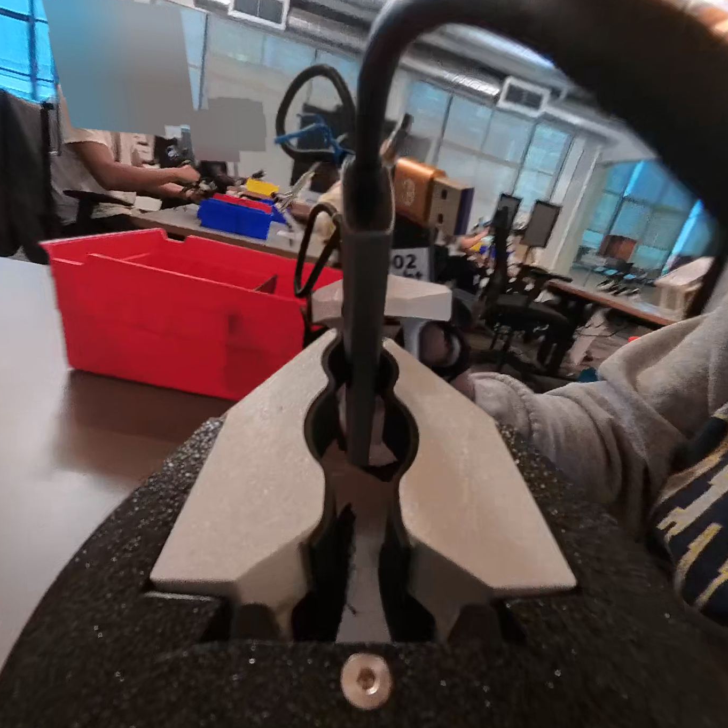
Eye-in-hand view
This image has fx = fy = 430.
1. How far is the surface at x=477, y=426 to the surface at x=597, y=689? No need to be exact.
0.05 metres.
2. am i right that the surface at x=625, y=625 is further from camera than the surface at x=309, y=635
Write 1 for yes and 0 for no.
0
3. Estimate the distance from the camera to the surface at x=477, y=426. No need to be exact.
0.09 metres.
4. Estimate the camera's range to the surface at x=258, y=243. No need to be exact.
1.70 metres.
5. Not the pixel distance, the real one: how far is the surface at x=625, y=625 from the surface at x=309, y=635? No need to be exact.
0.17 metres.
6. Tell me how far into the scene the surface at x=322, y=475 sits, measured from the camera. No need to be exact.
0.08 metres.
